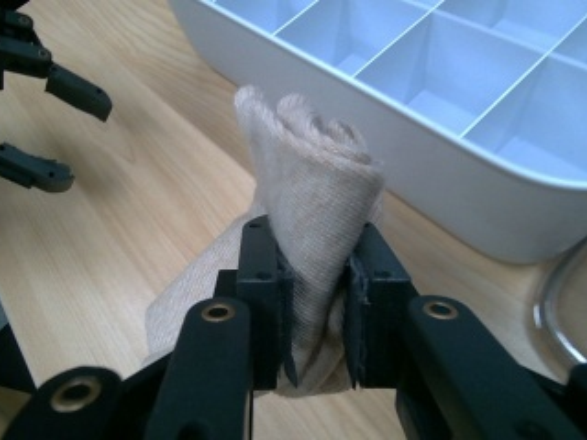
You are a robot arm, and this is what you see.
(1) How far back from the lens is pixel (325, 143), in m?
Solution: It's about 0.079 m away.
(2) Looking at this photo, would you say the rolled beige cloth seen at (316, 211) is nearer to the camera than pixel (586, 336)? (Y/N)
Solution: Y
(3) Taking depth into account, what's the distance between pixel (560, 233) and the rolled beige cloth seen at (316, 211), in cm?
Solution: Estimated: 12.5 cm.
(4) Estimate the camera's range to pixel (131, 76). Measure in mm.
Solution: Its depth is about 335 mm.
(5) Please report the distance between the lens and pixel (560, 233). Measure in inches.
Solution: Around 6.2 in.
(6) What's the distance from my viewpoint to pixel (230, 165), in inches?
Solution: About 10.4 in from the camera.
